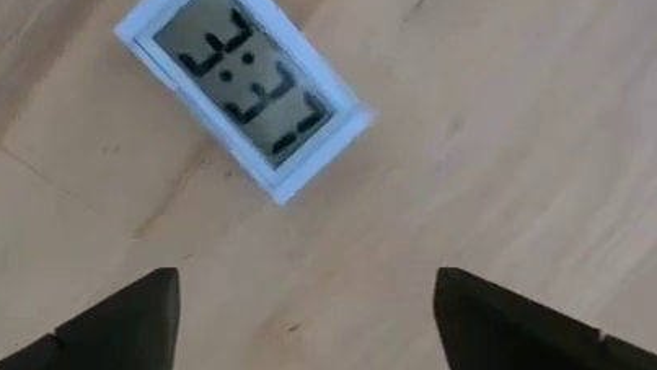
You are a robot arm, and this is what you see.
pointing at the small white clock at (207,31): required horizontal and vertical move 0.9 in to the left, 1.9 in up
How far past the fingertips, in the pointing direction, is the small white clock? roughly 1.7 in
